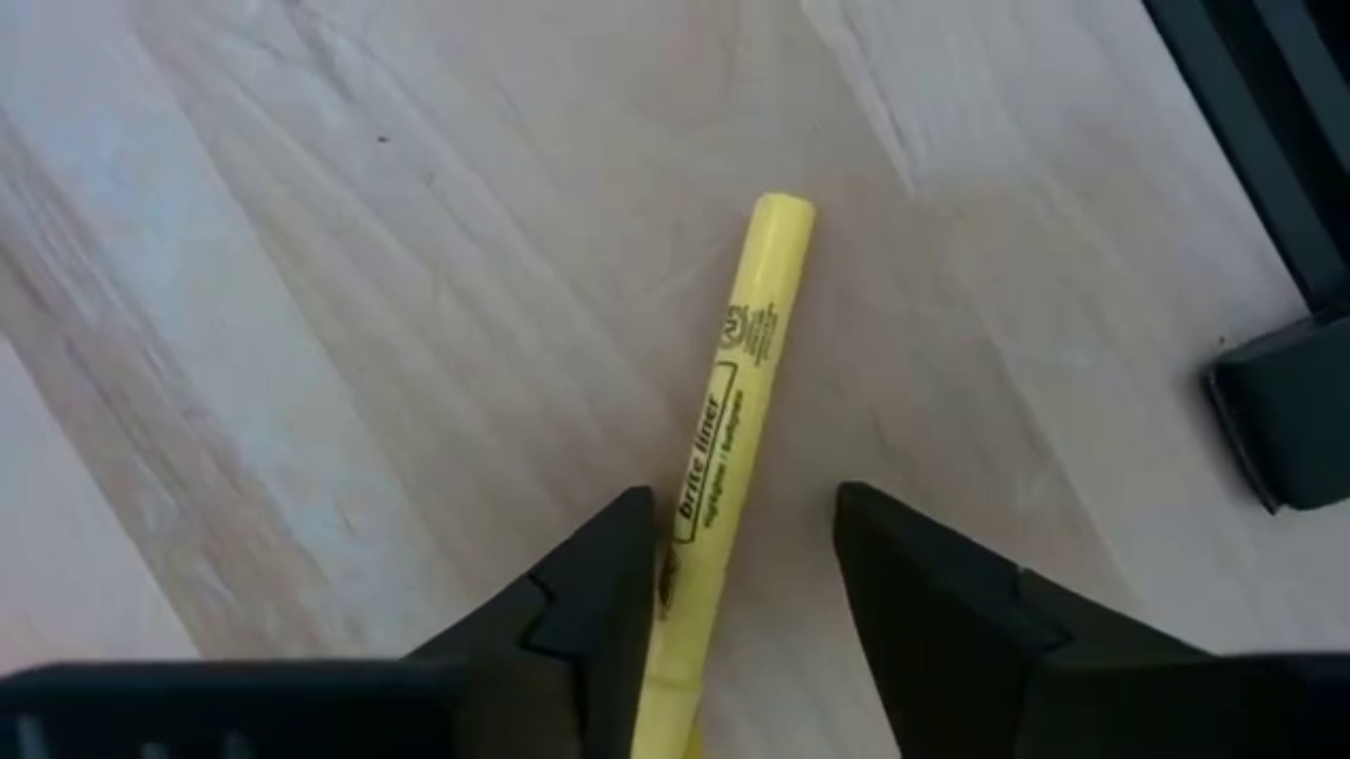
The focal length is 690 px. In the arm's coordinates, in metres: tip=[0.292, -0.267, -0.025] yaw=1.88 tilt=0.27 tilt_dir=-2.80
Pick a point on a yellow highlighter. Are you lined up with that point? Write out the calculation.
Yellow highlighter: pixel (726, 380)
Spot straight below the gripper: (743, 505)
Gap right in the image ~ -0.004 m
Gap up in the image ~ 0.021 m
Image right, in the arm's axes = (cos(yaw), sin(yaw)) = (cos(1.88), sin(1.88)) = (-0.304, 0.953)
Image up, in the arm's axes = (-sin(yaw), cos(yaw)) = (-0.953, -0.304)
Move = gap right * image right + gap up * image up = -0.004 * (-0.304, 0.953) + 0.021 * (-0.953, -0.304) = (-0.019, -0.010) m
Target = tip + move = (0.292, -0.267) + (-0.019, -0.010) = (0.273, -0.277) m
Distance to move = sqrt((-0.019)**2 + (-0.010)**2) = 0.021 m
Lined up (within 0.02 m)? 0.021 >= 0.02, so no
